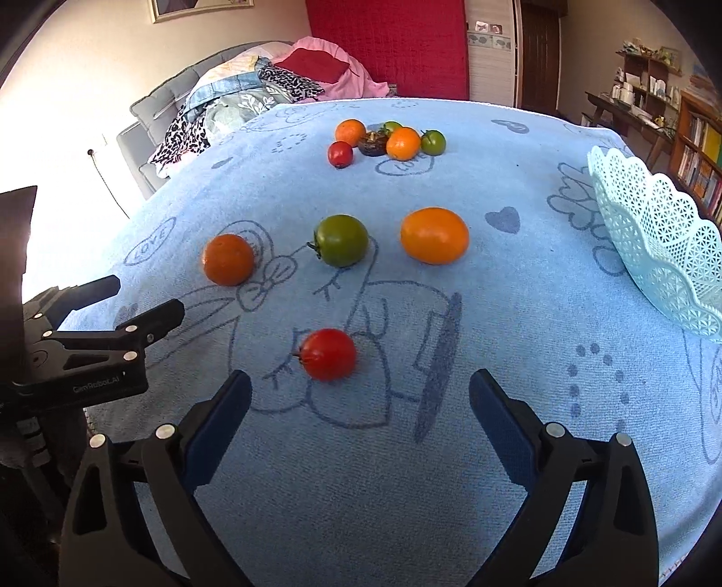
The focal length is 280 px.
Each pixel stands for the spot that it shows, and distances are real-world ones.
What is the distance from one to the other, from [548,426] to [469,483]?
59mm

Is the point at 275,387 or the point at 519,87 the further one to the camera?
the point at 519,87

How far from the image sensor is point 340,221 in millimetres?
175

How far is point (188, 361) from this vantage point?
159 millimetres

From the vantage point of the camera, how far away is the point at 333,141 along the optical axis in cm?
33.1

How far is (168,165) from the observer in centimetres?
115.3

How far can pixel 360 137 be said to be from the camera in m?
0.298

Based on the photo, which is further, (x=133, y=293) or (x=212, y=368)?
(x=133, y=293)

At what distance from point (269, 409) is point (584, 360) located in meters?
0.182

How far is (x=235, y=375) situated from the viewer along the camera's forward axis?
10.1 centimetres

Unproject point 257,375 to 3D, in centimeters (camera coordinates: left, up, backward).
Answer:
(5.8, -4.6, -15.0)

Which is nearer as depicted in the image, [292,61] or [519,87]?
[292,61]

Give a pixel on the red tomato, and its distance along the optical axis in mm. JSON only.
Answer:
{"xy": [328, 354], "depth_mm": 130}

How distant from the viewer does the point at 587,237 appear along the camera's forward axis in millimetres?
172

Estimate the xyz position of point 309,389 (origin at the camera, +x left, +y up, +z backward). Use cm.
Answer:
(2.6, -5.0, -14.1)

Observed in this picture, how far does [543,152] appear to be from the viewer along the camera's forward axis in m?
0.267

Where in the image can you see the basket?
(654,244)

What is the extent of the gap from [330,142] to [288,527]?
0.392m
